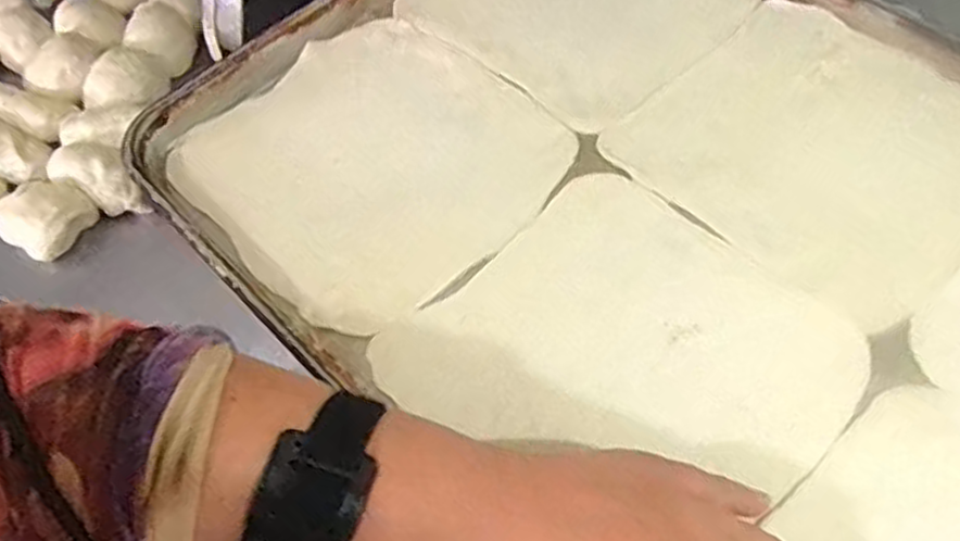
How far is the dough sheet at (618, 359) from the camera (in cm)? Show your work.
Opposite edges: (480, 272), (802, 478)
True span: about 18.9 cm
Span in pixels = sqrt((802 - 480)^2 + (478 - 272)^2) = 382 px
Focal length: about 800 px
Depth = focal length * true span / span in pixels = 800 * 18.9 / 382 = 39.6 cm
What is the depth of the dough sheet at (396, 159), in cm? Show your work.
Opposite edges: (252, 272), (479, 66)
True span: about 18.2 cm
Span in pixels = sqrt((479 - 252)^2 + (272 - 66)^2) = 307 px
Depth = focal length * true span / span in pixels = 800 * 18.2 / 307 = 47.4 cm
